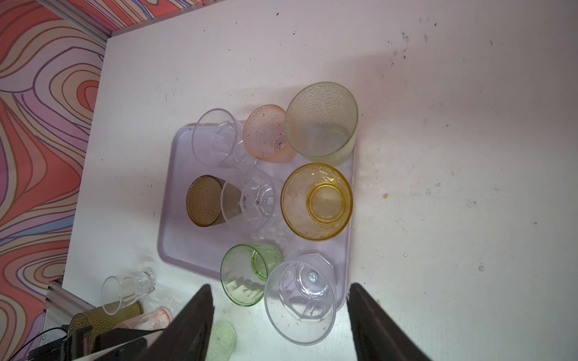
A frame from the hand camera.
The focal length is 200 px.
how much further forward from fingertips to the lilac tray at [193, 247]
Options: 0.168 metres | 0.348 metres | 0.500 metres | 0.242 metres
0.242 metres
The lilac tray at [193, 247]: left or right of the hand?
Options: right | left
left
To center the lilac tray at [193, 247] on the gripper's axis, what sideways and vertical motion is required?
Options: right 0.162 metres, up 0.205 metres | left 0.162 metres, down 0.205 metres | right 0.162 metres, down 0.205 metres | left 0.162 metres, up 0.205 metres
left 0.162 metres, down 0.205 metres
